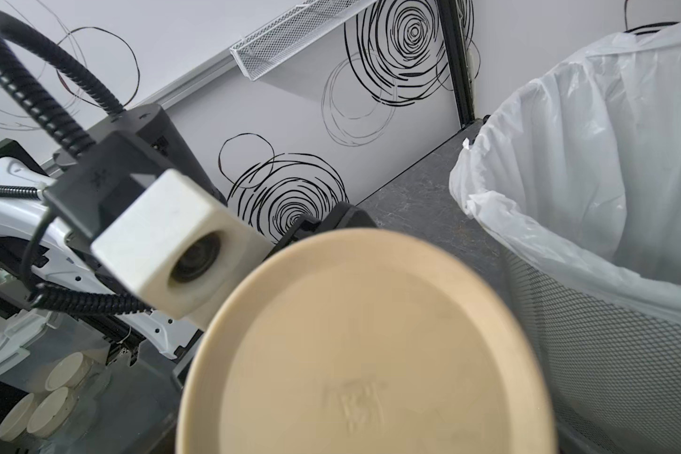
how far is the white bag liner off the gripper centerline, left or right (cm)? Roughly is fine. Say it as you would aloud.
Twenty-eight centimetres right.

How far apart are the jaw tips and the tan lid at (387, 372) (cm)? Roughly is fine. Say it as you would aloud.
Three centimetres.

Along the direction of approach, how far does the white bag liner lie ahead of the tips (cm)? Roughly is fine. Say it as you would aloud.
Twenty-four centimetres.

